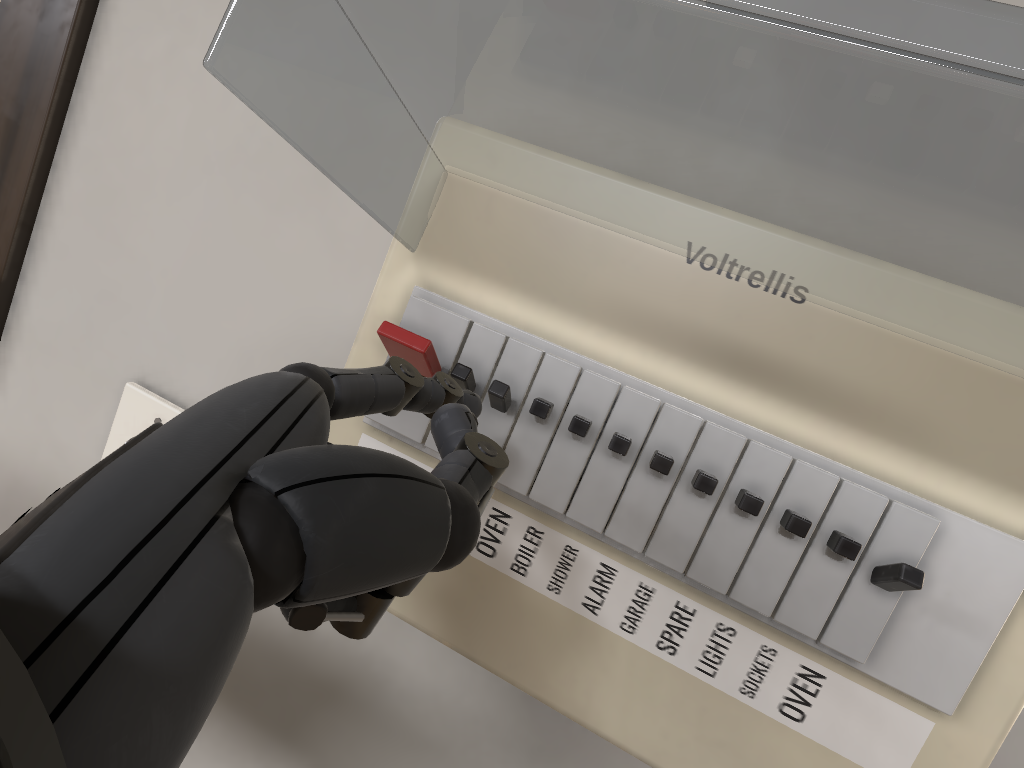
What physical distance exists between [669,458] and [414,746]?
0.277 meters

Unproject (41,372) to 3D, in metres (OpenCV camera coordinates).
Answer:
(-0.376, -0.009, 0.409)

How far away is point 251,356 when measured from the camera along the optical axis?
1.184ft

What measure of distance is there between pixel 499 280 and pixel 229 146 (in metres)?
0.259

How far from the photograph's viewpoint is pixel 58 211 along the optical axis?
15.82 inches

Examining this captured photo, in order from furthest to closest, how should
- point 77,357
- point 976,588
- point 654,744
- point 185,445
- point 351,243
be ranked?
point 77,357, point 351,243, point 654,744, point 976,588, point 185,445

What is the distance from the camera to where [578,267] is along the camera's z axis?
0.756 ft

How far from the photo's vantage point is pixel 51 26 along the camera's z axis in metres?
0.384

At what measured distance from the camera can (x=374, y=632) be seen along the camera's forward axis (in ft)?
1.120

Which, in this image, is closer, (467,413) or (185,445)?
(185,445)

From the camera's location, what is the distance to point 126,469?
6.8cm

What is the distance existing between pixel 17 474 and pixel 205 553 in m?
0.512

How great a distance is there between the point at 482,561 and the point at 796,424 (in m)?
0.151

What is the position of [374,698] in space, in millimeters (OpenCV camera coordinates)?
(-92, 210, 342)

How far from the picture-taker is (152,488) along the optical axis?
0.065 m

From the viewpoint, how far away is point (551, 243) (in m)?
0.233

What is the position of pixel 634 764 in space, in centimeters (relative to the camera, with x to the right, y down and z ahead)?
(7.2, 22.4, 30.2)

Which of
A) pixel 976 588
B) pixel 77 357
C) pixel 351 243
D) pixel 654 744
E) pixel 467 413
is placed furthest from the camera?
pixel 77 357

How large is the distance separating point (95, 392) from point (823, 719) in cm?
50.4

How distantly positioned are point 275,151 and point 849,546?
39.8 centimetres

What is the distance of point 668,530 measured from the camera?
0.694ft

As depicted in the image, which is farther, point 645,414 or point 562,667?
point 562,667

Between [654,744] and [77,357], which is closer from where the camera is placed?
[654,744]
